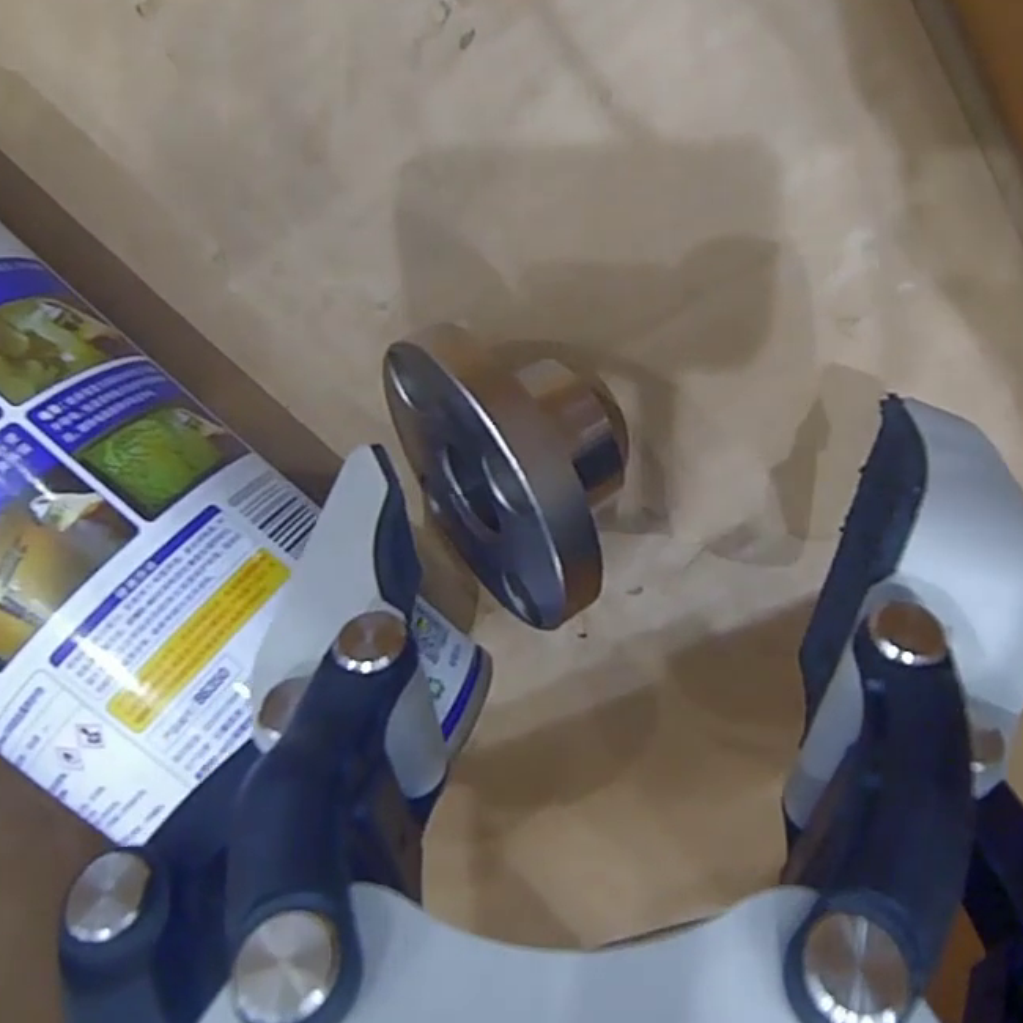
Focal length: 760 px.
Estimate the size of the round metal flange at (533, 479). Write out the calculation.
Actual size ≈ 4.5 cm
Edges: (470, 334), (588, 604)
Apparent size = √((588 − 470)² + (604 − 334)²) = 295 px
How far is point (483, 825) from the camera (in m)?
0.192
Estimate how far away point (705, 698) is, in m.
0.168
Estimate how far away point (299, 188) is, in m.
0.137
